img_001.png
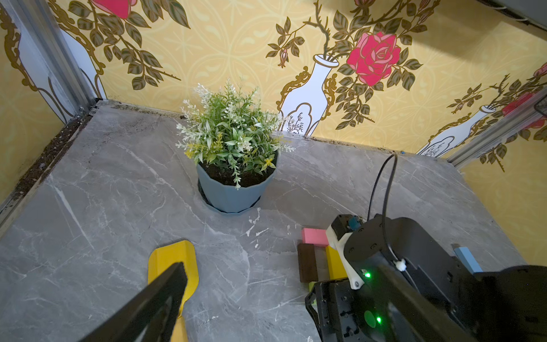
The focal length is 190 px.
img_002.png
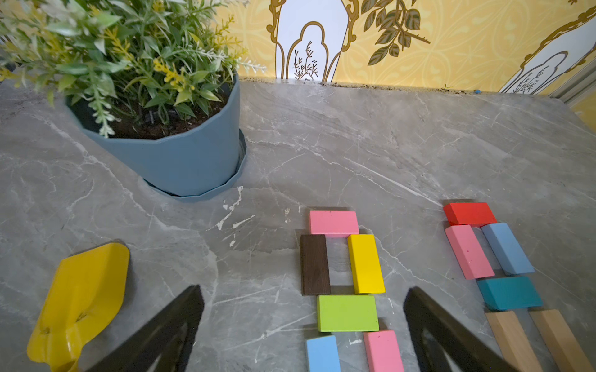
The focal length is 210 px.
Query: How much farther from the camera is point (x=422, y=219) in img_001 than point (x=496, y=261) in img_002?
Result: 23 cm
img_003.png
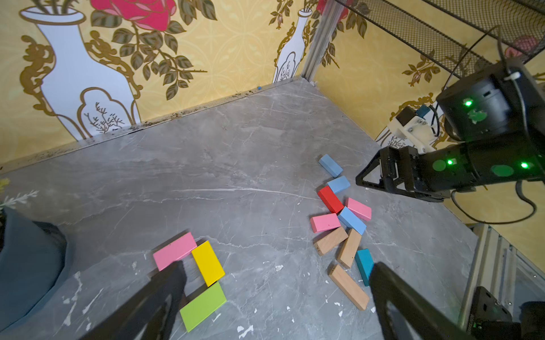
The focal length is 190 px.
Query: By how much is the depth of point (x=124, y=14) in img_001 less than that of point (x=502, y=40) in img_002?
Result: 7 cm
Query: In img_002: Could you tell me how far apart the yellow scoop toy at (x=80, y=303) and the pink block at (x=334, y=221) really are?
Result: about 25 cm
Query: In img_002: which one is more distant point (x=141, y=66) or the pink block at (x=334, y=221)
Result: the pink block at (x=334, y=221)
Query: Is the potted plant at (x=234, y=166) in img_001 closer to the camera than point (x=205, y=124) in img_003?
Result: yes
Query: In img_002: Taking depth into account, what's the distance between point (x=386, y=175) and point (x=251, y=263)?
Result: about 23 cm
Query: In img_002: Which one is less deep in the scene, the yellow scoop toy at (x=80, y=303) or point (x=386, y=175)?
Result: the yellow scoop toy at (x=80, y=303)
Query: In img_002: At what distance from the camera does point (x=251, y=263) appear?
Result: about 24 cm
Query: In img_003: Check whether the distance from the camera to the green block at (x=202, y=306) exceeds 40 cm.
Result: no
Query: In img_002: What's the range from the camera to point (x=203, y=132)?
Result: about 17 cm
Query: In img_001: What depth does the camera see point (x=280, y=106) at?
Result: about 52 cm
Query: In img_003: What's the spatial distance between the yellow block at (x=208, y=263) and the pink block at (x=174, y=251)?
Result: about 6 cm
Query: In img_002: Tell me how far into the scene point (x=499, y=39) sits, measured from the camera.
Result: about 42 cm
